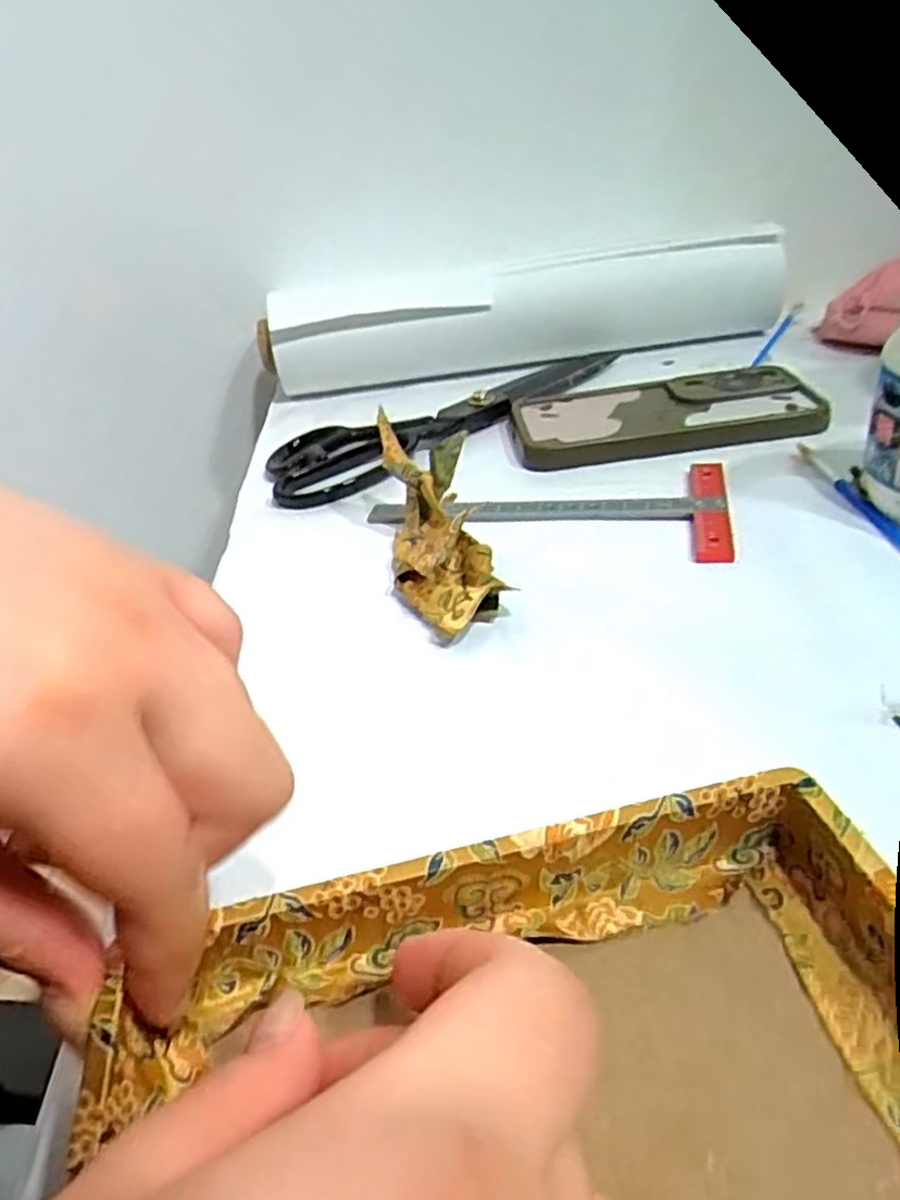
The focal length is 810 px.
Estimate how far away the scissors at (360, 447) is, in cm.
48.3
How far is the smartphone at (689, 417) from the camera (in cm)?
45.4
